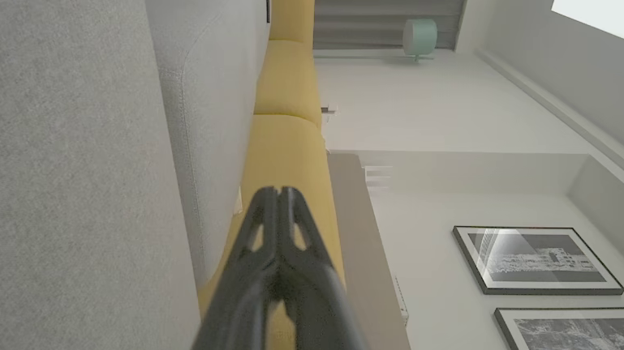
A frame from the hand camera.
Prompt: Q: distance between point [583, 185] and point [548, 335], in m?
Response: 1.09

Prompt: Depth of point [468, 125] from the viewer, in m?
Response: 2.54

Prompt: which is nearer, point [548, 202] or point [44, 73]
Response: point [44, 73]

